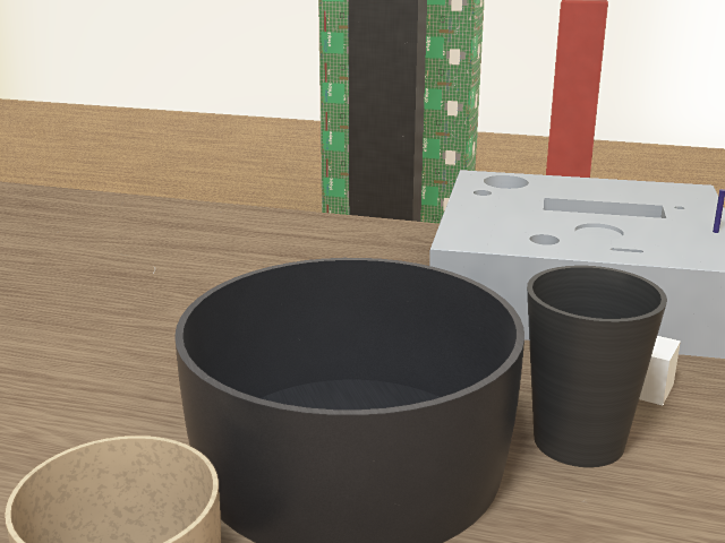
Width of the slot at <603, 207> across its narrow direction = 1.2 inches
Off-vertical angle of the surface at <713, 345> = 0°
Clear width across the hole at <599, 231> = 1.4 inches
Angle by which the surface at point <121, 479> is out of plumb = 1°
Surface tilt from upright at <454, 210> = 90°
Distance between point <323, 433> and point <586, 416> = 6.5 inches
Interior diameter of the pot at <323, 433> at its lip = 6.9 inches
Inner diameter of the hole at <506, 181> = 1.5 inches
